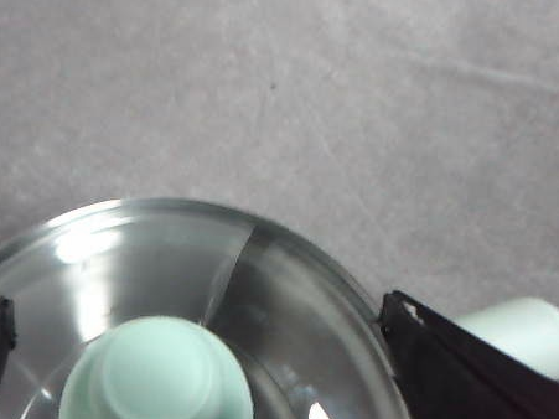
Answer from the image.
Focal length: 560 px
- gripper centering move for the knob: left by 0.4 inches, then down by 0.9 inches
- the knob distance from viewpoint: 5.1 inches
